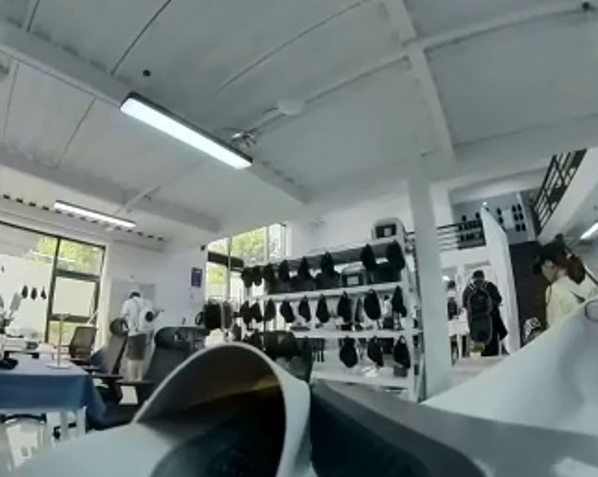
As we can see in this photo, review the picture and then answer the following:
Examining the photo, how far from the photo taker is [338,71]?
193.0cm

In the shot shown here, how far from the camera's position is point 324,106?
2.32 metres

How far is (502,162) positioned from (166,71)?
10.604 ft

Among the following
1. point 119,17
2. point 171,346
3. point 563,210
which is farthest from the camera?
point 563,210

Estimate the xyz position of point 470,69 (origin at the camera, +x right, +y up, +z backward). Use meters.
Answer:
(1.316, 1.330, -1.781)

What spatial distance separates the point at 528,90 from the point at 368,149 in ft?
5.44

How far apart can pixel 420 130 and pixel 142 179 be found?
3.32 metres

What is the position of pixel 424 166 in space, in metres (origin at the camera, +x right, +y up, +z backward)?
(1.421, 0.838, -2.975)

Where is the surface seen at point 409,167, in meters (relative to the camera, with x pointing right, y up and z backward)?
(1.265, 0.823, -3.044)

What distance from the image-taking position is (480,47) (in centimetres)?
158.1

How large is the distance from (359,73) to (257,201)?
2514 millimetres

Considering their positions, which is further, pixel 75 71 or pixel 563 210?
pixel 563 210

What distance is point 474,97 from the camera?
6.728 ft

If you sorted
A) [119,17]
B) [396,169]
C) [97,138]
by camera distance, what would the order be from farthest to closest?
[396,169]
[97,138]
[119,17]

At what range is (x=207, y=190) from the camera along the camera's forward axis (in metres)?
3.71

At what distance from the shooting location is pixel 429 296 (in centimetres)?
261.0

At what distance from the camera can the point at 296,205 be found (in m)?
3.89

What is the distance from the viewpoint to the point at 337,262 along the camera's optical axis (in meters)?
2.95

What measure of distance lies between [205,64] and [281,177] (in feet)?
5.76

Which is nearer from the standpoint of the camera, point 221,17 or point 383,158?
point 221,17

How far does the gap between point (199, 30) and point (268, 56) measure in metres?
0.50

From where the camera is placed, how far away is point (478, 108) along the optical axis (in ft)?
7.11

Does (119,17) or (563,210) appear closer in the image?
(119,17)
